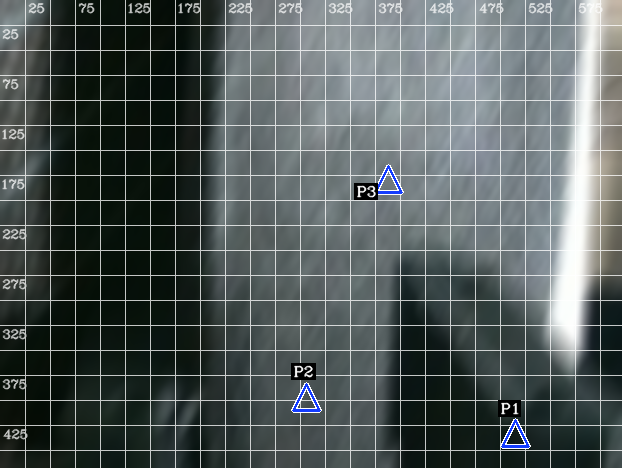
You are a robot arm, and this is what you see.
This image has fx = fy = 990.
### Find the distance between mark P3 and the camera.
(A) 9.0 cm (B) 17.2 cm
B

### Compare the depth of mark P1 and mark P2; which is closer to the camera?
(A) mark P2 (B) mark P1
B

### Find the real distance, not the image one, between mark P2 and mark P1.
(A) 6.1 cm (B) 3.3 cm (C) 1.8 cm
A

